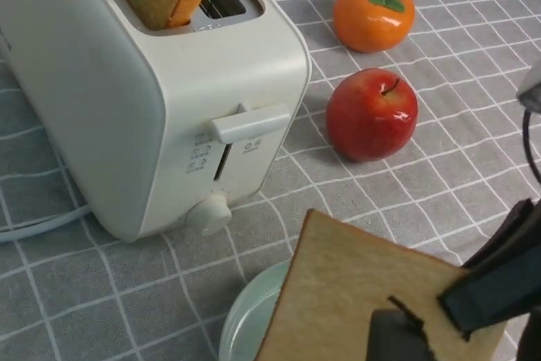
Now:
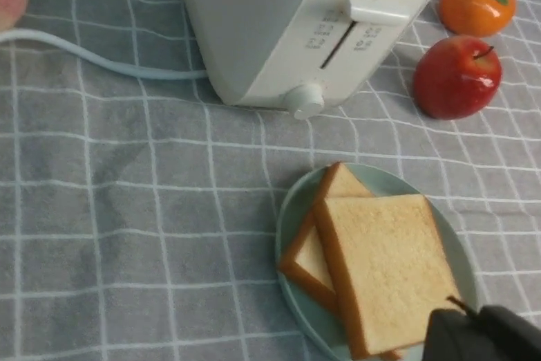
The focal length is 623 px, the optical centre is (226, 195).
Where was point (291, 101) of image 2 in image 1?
[194, 221]
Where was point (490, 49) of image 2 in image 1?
[397, 80]
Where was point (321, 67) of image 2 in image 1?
[215, 179]
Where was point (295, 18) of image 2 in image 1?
[163, 155]
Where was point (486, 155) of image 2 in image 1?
[426, 183]
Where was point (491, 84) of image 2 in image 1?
[408, 117]
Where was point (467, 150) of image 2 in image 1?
[405, 185]
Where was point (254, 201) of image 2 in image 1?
[186, 346]
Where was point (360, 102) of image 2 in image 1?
[276, 174]
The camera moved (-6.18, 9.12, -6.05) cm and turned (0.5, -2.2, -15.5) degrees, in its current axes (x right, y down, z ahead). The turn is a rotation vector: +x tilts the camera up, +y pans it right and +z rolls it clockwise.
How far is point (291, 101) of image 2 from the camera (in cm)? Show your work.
In image 1: (194, 221)
Lens distortion: small
Without the rotation = (194, 221) rotated by (-0.5, 2.2, 15.5) degrees = (211, 220)
Shift in y = 220 - 101 = 119 px
Pixels from centre = 220 - 195 = 25 px
Depth = (focal length · move down - pixels from centre · move ahead) / shift = (623 · 9.12 - 25 · (-6.05)) / 119 = (5681.76 - (-151.25)) / 119 = 5833.01 / 119 = 49.0 cm
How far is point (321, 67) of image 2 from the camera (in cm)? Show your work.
In image 1: (215, 179)
Lens distortion: small
Without the rotation = (215, 179) rotated by (-0.5, 2.2, 15.5) degrees = (243, 185)
Shift in y = 185 - 67 = 118 px
Pixels from centre = 185 - 195 = -10 px
Depth = (focal length · move down - pixels from centre · move ahead) / shift = (623 · 9.12 - (-10) · (-6.05)) / 118 = (5681.76 - 60.5) / 118 = 5621.26 / 118 = 47.6 cm
